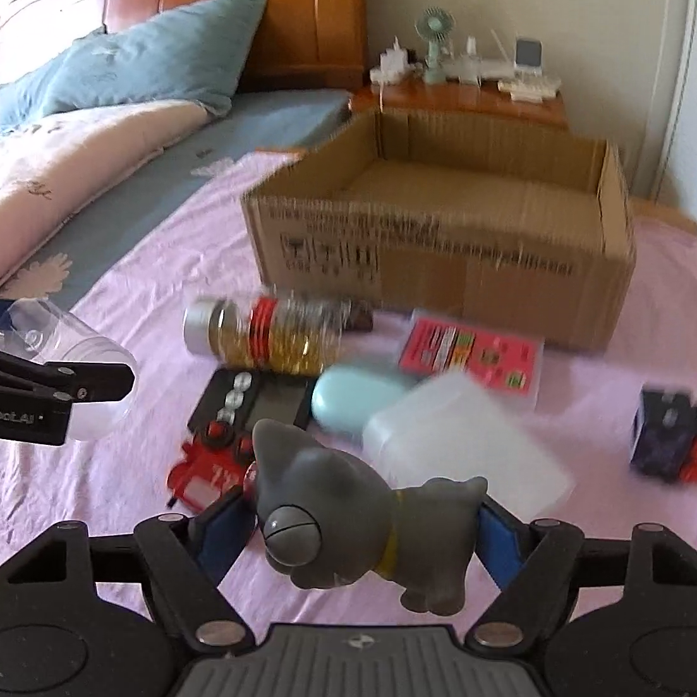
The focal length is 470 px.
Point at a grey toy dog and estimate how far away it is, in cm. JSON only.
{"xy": [332, 521], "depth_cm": 11.0}
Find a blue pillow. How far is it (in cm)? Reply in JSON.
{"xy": [188, 52], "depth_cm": 84.7}
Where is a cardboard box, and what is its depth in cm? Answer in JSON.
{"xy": [490, 255], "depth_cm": 25.5}
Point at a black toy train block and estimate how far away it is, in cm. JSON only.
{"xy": [677, 443], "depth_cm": 19.4}
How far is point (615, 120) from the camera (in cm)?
103.6
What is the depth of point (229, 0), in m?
0.86
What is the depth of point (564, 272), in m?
0.24
